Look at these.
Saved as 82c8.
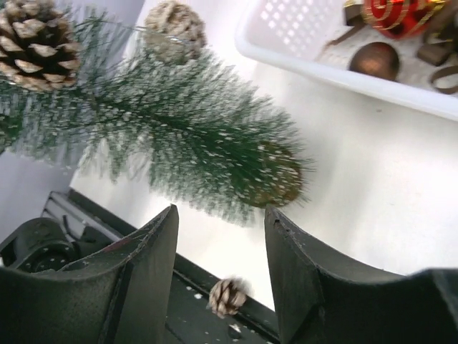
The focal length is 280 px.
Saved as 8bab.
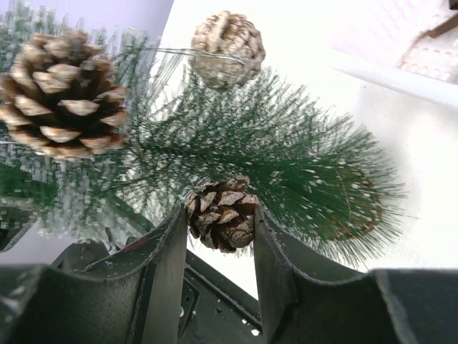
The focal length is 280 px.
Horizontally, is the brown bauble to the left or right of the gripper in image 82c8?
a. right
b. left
a. right
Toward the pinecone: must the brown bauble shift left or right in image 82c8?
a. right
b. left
b. left
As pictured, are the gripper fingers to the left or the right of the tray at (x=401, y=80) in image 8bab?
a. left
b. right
a. left
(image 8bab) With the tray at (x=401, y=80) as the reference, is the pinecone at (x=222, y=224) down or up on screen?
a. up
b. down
b. down
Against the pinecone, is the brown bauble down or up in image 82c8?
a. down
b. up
b. up
